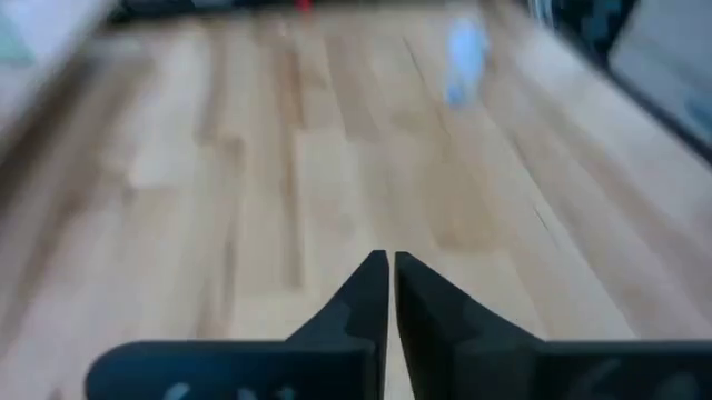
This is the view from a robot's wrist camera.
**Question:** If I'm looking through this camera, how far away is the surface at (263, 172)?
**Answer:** approximately 29 cm

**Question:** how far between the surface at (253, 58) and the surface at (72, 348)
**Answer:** approximately 33 cm

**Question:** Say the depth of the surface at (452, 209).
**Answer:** approximately 26 cm

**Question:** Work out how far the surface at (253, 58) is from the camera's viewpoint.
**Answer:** approximately 41 cm

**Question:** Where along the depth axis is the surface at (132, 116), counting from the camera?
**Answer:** approximately 34 cm

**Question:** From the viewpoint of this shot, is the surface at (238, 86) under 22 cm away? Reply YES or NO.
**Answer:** NO

